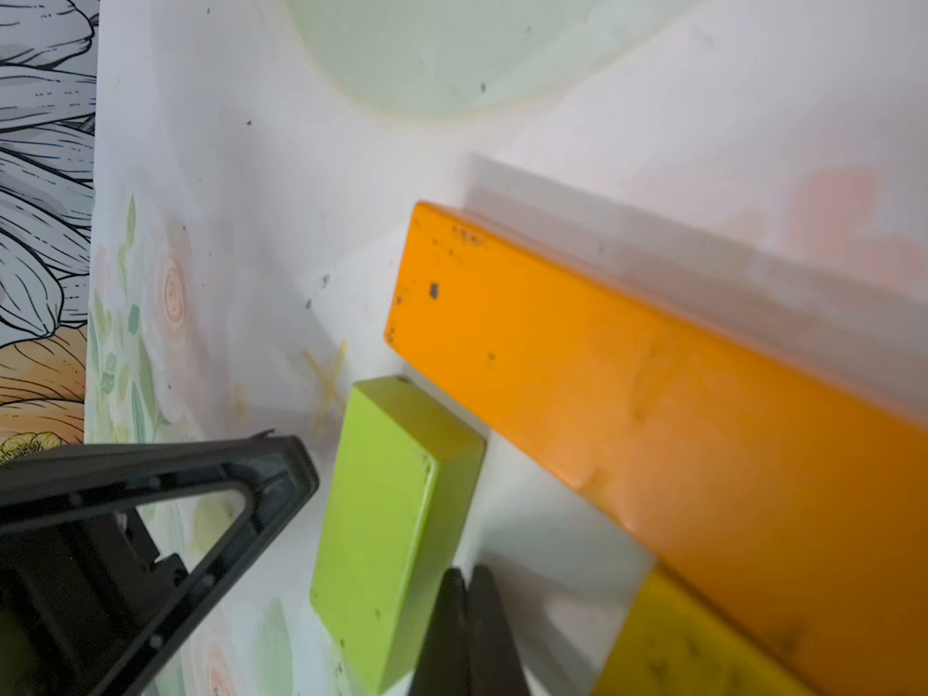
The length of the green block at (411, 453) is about 61 millimeters.
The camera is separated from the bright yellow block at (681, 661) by 57 millimeters.
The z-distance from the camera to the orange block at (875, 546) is 44 millimeters.
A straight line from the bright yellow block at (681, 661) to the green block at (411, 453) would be 50 millimeters long.
